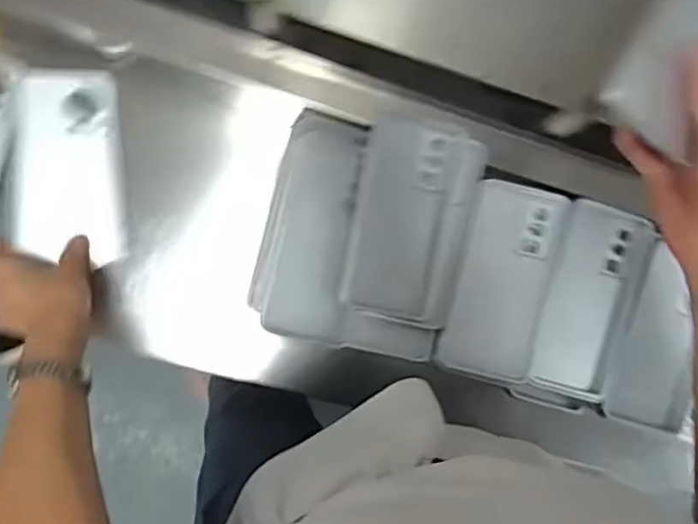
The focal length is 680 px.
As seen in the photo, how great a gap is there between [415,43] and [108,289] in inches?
15.30

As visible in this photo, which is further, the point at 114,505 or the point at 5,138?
the point at 114,505

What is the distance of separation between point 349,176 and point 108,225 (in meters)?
0.242

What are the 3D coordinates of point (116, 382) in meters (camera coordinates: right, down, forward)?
(-0.458, 0.248, 1.370)

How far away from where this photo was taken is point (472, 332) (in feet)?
1.874

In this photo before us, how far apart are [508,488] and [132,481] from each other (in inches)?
45.77

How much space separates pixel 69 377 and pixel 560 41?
51.4cm

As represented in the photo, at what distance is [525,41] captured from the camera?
66.3 centimetres

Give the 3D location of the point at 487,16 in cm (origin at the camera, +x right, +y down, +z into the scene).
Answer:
(13.7, -23.2, 67.6)

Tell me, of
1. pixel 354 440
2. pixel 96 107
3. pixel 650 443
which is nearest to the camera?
pixel 354 440

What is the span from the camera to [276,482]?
0.478 meters

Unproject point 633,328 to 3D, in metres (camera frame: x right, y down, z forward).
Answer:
(0.257, 0.062, 0.594)

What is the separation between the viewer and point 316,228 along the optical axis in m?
0.551

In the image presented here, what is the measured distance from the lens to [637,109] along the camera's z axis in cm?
41.6

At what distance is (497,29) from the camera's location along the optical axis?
67.6 cm

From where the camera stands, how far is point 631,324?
594mm

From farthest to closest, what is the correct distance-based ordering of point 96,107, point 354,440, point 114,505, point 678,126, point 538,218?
point 114,505, point 96,107, point 538,218, point 354,440, point 678,126

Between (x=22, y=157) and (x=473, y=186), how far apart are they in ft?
1.309

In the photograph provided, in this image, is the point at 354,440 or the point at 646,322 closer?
the point at 354,440

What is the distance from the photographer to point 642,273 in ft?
1.936

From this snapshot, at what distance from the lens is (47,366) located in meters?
0.493

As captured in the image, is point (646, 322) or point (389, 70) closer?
point (646, 322)

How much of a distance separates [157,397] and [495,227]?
99.8cm
